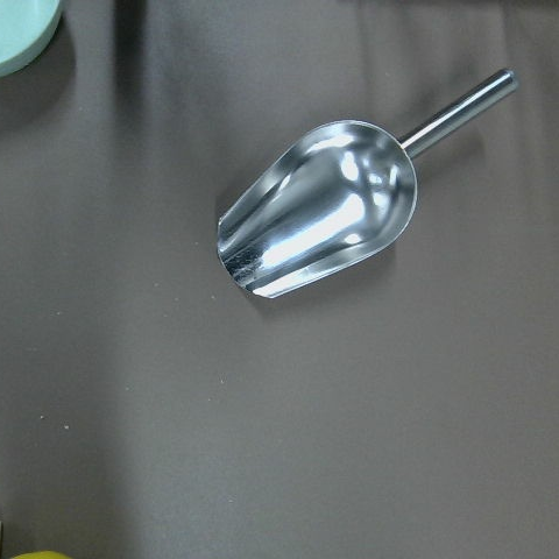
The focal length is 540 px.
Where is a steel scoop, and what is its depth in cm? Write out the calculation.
Location: (333, 200)
Endpoints: (344, 122), (400, 232)
Apparent size = sqrt((400 - 344)^2 + (232 - 122)^2) = 123 px
Real size ≈ 8.6 cm
Depth = focal length * real size / apparent size = 540 * 8.6 / 123 = 37.8 cm
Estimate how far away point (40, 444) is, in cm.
38.8
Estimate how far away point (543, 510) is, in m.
0.40
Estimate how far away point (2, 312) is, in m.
0.39
